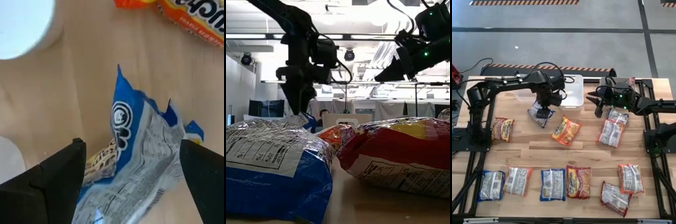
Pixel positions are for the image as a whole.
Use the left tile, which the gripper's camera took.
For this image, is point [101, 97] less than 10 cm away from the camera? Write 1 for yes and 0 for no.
0
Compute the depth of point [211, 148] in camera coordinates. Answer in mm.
Around 191 mm
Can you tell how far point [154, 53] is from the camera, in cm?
Around 16.5 cm
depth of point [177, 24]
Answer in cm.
Around 16.0 cm
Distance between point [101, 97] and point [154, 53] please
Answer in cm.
Around 5.7 cm
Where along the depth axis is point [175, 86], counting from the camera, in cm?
Around 17.3 cm
